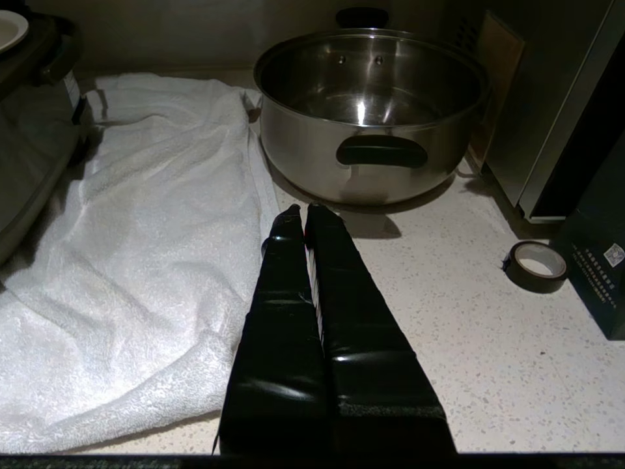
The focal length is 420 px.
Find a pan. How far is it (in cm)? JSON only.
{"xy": [371, 113], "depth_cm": 55.3}
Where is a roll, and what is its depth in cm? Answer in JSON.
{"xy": [536, 264], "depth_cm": 40.0}
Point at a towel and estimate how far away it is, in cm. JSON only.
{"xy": [131, 260], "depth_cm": 41.0}
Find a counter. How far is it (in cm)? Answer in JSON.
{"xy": [508, 365], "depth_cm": 33.2}
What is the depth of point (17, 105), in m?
0.369
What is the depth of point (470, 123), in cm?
40.9
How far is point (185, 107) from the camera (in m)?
0.598
